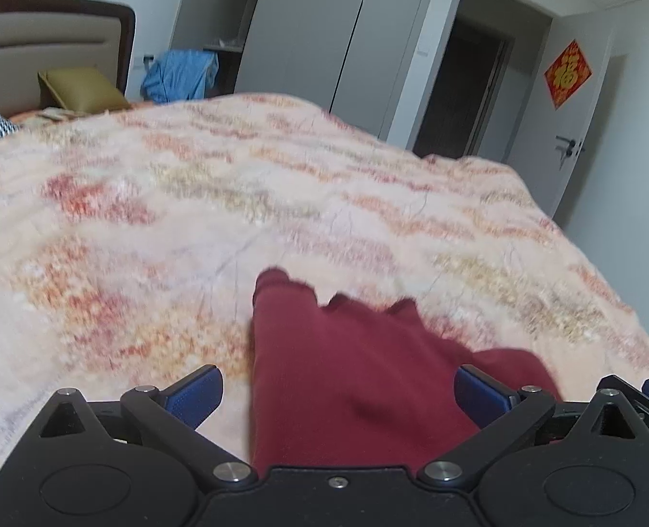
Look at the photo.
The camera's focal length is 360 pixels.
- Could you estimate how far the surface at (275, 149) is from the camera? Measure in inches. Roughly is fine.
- 37 in
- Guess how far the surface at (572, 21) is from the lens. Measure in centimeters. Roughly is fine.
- 167 cm
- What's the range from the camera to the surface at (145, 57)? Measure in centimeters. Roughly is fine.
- 200 cm
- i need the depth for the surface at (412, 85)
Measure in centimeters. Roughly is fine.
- 247 cm
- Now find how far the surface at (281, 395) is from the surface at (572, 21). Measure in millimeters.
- 2981 mm
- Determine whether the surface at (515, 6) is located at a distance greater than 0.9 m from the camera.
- Yes
